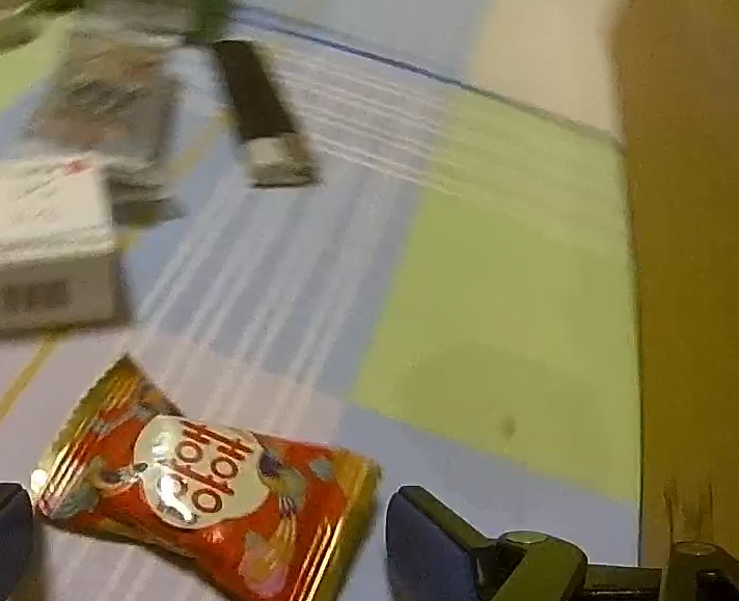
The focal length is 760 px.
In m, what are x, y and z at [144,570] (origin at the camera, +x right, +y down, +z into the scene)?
(-0.046, 0.057, 0.153)

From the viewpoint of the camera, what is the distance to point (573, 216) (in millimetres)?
275

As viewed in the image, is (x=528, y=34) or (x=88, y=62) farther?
(x=528, y=34)

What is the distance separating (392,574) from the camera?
16.8 cm

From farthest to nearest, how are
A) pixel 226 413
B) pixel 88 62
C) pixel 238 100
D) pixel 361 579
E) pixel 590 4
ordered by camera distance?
pixel 590 4 → pixel 238 100 → pixel 88 62 → pixel 226 413 → pixel 361 579

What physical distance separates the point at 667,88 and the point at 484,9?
138 millimetres

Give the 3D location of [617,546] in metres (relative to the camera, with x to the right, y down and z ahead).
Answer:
(0.066, 0.062, 0.187)

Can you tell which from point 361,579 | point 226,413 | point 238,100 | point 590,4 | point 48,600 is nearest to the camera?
point 48,600

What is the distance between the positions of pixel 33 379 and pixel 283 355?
6.4 centimetres

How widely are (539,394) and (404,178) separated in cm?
9.2

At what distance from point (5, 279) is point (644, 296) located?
0.19 metres

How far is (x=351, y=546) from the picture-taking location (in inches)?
6.52

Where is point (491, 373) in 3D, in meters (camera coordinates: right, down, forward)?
(0.034, 0.020, 0.216)

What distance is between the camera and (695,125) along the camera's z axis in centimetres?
22.7

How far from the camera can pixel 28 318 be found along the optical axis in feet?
0.59

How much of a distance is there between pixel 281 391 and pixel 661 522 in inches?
4.03

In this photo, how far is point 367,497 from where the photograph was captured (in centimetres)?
17.2

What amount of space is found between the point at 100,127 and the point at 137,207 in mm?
27

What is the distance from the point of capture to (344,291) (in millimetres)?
223

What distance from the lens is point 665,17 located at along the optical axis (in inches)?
10.88

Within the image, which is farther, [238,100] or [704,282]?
[238,100]

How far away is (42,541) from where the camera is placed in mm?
150

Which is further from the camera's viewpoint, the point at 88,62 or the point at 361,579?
the point at 88,62
